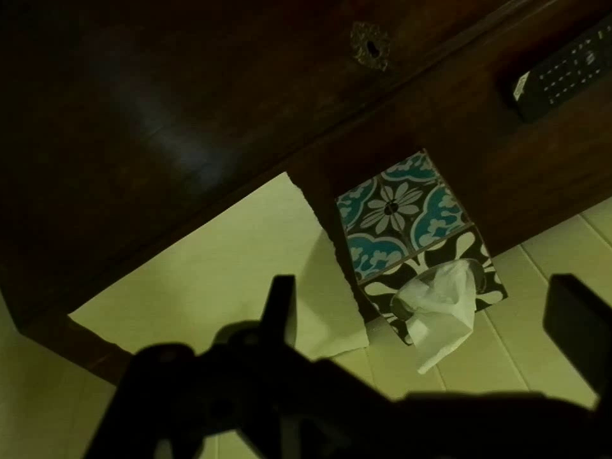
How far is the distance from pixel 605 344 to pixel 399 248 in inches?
10.87

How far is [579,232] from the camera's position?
1.804 ft

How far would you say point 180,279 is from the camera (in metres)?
0.54

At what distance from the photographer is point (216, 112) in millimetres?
486

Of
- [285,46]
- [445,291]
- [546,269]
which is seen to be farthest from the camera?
[546,269]

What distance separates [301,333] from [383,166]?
0.26 metres

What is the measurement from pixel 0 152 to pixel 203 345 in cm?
33.2

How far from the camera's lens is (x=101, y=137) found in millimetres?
531

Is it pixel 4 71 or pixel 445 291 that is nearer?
pixel 445 291

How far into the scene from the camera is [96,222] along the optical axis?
532 millimetres

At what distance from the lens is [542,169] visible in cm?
51.4

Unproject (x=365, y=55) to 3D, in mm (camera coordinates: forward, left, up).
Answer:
(441, -57, 165)

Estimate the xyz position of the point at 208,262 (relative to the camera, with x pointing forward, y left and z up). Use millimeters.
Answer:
(531, 108, -38)

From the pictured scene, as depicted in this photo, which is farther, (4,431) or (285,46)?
(4,431)

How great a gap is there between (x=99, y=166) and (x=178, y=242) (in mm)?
126

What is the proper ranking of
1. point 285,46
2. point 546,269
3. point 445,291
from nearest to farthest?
point 445,291 < point 285,46 < point 546,269

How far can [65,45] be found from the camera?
0.54m

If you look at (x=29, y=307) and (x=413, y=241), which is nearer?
(x=413, y=241)

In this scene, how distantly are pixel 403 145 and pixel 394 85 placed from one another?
63mm

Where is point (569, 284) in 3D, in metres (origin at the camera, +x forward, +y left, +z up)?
(0.142, -0.083, -0.017)

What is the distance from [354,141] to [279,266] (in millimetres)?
173

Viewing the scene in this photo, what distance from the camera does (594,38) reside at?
0.40 meters

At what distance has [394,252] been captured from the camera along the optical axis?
0.40m
